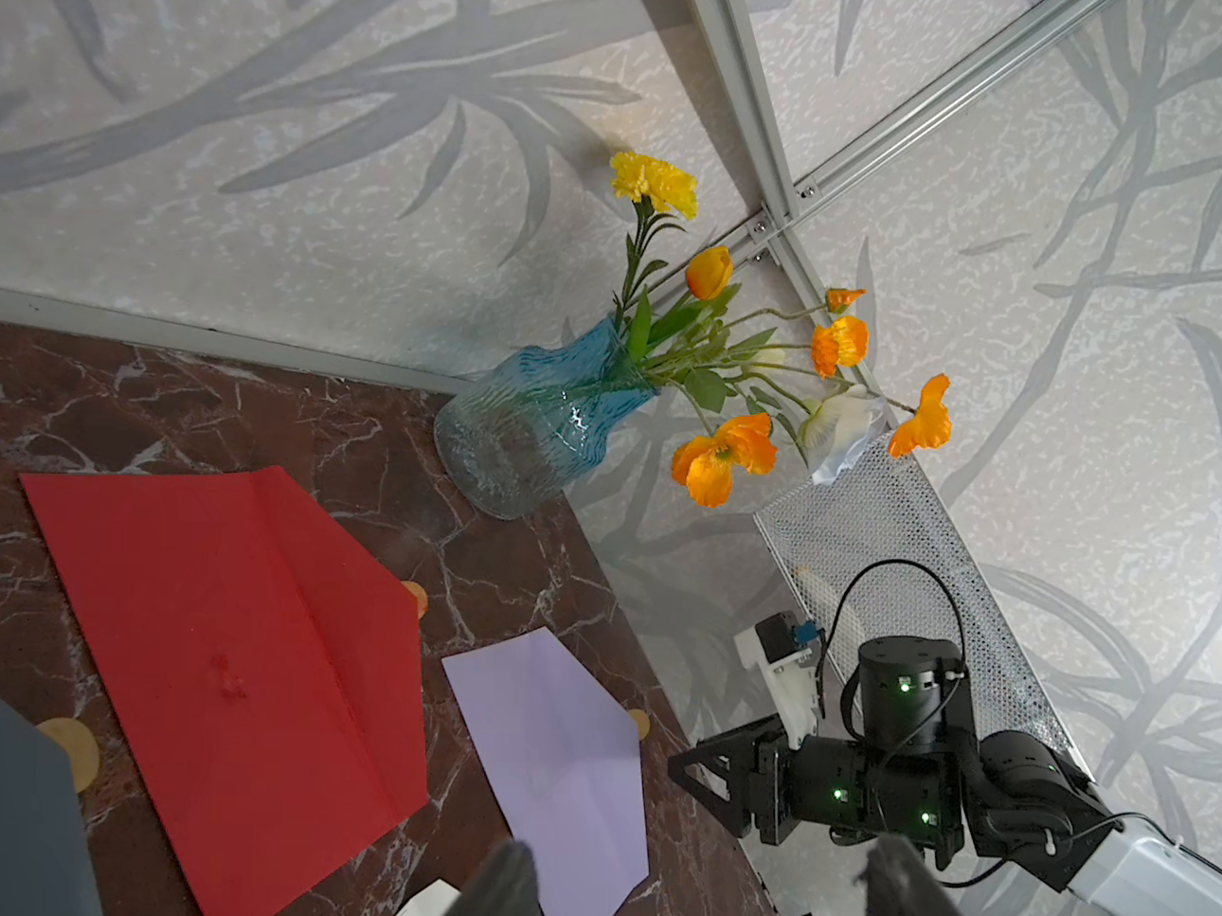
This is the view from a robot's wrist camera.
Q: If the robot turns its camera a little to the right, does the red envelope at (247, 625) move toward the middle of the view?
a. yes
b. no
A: b. no
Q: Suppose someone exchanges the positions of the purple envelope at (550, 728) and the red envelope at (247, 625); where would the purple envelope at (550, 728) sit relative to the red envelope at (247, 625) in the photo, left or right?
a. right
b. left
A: b. left
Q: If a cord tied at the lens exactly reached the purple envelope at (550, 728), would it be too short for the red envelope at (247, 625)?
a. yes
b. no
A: b. no
